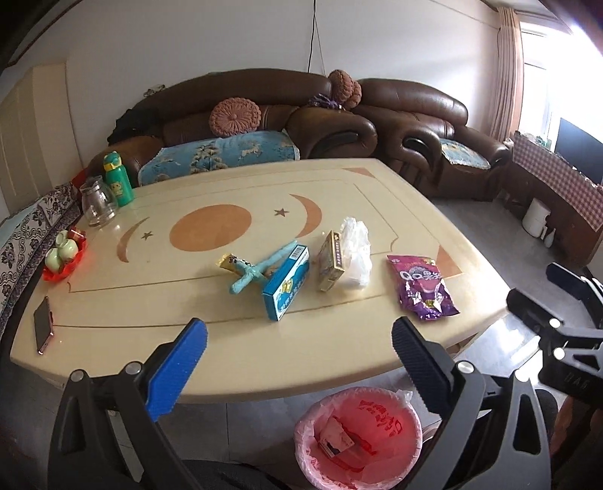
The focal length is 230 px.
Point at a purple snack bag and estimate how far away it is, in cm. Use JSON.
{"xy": [424, 287], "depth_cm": 36.3}
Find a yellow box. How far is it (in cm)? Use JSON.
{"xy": [332, 260], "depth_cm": 35.6}
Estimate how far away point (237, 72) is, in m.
1.327
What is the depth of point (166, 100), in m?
1.279
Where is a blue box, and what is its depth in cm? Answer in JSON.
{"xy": [286, 281], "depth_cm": 33.0}
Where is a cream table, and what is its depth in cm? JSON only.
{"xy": [226, 351], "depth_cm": 30.0}
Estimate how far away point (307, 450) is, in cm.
34.8
